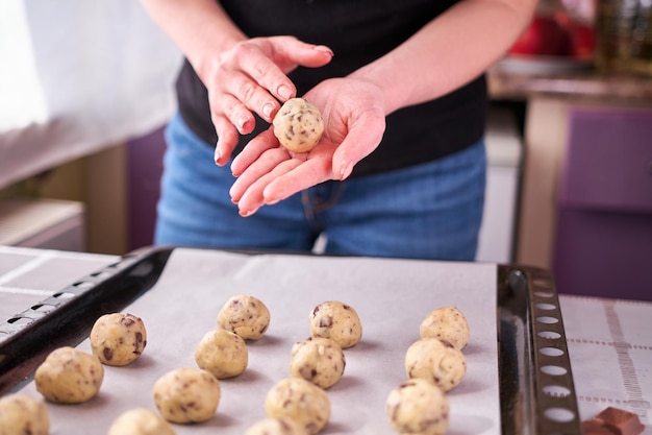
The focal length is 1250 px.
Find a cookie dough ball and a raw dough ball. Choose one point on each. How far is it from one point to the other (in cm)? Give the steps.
Cookie dough ball: at (186, 395), depth ≈ 82.2 cm
Raw dough ball: at (69, 376), depth ≈ 83.9 cm
Offset across the image ≈ 8.2 cm
Depth offset = 83.9 - 82.2 = 1.7 cm
Total distance = sqrt(offset across the image^2 + depth offset^2) = sqrt(8.2^2 + 1.7^2) = 8.4 cm
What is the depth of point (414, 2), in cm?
112.3
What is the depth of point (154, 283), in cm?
106.0
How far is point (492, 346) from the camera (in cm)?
94.6
